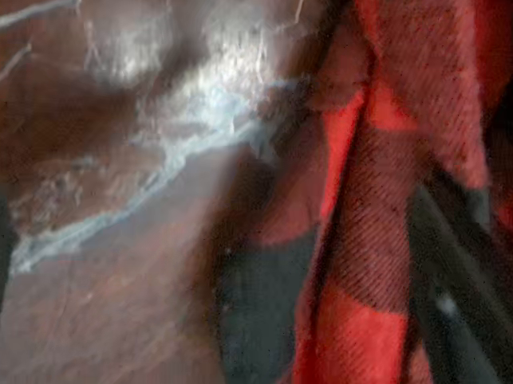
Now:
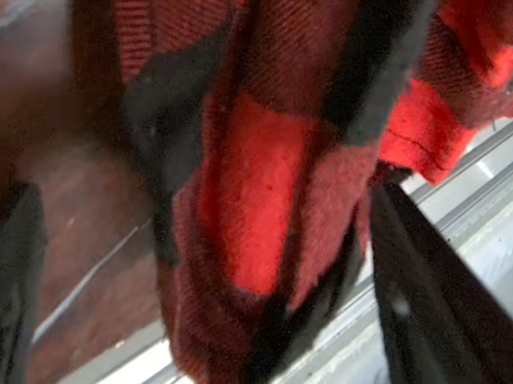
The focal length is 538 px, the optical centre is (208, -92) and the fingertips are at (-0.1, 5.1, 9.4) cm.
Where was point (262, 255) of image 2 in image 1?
out of view
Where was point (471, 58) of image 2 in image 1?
out of view
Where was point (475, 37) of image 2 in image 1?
out of view
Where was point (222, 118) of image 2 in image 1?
[313, 312]
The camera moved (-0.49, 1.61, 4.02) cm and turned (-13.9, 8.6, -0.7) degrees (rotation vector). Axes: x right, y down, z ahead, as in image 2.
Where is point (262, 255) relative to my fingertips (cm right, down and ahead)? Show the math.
Match in image 1: out of view, so can't triangulate
Depth ≈ 10.1 cm
Right of the camera ≈ 1.0 cm
Down from the camera ≈ 6.1 cm
From the fingertips = (right, down, depth) - fingertips = (1.0, 6.1, 10.1) - (-0.1, 5.1, 9.4) = (1.1, 1.0, 0.7) cm
If I closed now, would that point be between the fingertips? maybe
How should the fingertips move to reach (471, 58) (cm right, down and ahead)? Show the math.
Match in image 1: out of view, so can't triangulate
Depth ≈ 12.6 cm
Right of the camera ≈ 6.2 cm
Down from the camera ≈ 3.3 cm
From the fingertips = (right, down, depth) - fingertips = (6.2, 3.3, 12.6) - (-0.1, 5.1, 9.4) = (6.3, -1.8, 3.2) cm
If I closed now, would that point be between the fingertips? no
